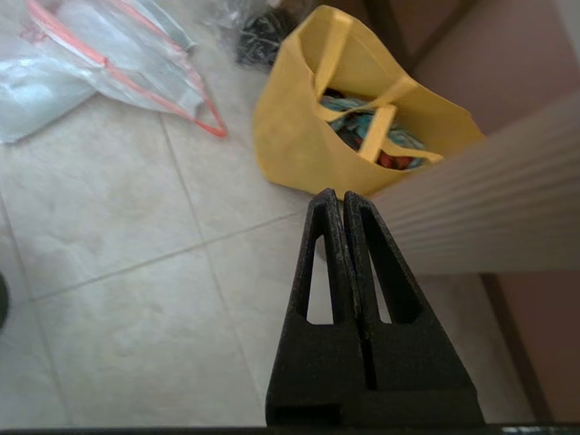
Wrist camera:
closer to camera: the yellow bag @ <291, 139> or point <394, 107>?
Point <394, 107>
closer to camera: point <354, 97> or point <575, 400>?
Point <354, 97>
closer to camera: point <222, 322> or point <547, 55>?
Point <547, 55>
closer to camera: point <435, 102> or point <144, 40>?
Point <435, 102>
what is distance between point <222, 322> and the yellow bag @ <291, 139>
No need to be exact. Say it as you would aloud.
Thirty-seven centimetres
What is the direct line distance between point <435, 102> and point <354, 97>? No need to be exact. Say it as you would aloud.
Fourteen centimetres
